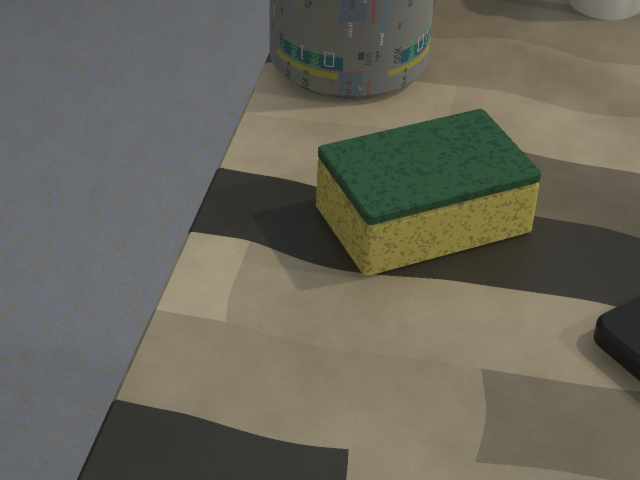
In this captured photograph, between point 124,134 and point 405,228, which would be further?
point 124,134

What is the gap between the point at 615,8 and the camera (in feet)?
2.54

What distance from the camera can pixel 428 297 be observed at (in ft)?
1.93

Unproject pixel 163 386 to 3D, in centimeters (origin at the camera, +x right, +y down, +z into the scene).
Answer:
(-6.4, 6.0, 54.1)

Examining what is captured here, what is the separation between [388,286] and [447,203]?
0.150 ft

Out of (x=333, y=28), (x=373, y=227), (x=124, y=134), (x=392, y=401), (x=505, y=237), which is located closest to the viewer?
(x=392, y=401)

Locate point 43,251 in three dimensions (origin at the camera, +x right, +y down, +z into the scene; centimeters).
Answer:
(-36.7, 1.5, 174.6)

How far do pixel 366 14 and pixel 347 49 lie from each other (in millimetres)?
22

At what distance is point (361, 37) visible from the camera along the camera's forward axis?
26.66 inches

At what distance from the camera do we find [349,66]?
68.8 cm

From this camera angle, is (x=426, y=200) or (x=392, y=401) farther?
(x=426, y=200)

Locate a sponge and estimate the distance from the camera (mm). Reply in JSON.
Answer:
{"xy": [425, 190], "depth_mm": 588}

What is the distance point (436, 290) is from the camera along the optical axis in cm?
59.1

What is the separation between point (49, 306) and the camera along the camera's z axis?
5.460 ft

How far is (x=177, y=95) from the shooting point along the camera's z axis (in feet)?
6.69

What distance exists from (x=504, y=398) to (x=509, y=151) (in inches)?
5.07

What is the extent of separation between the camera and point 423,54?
28.03 inches

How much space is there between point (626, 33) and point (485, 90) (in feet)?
0.36
